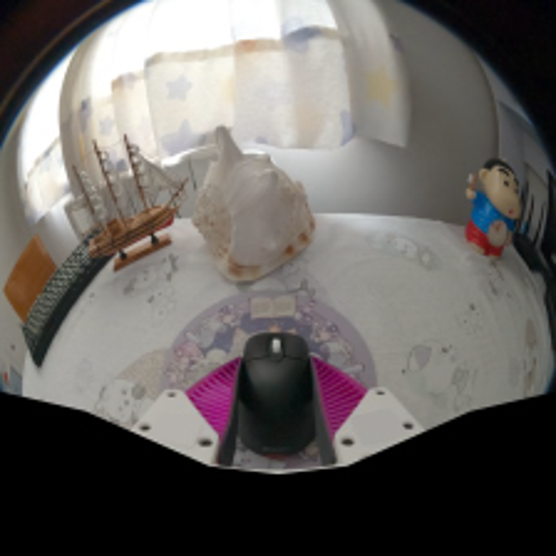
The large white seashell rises 15.3 cm from the tabletop.
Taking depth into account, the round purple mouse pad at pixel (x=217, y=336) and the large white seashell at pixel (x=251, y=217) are 14.3 cm apart.
